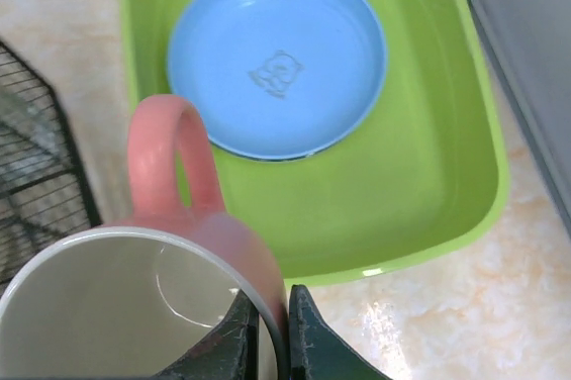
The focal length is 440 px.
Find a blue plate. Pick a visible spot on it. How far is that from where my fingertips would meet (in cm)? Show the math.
Where the fingertips would meet: at (277, 293), depth ≈ 14.9 cm
Blue plate: at (277, 64), depth ≈ 42.4 cm
Forward = object depth - fingertip depth = 42.4 - 14.9 = 27.5 cm
Right of the fingertips ≈ -0.8 cm
Down from the fingertips ≈ -18.5 cm
Distance = sqrt(forward^2 + right^2 + down^2) = sqrt(27.5^2 + (-0.8)^2 + (-18.5)^2) = 33.2 cm
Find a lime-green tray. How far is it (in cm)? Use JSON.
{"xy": [426, 180], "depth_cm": 41.2}
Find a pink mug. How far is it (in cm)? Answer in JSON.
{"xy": [164, 281], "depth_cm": 18.0}
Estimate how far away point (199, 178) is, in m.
0.158
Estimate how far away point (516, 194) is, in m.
0.412
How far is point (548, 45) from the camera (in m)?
0.402
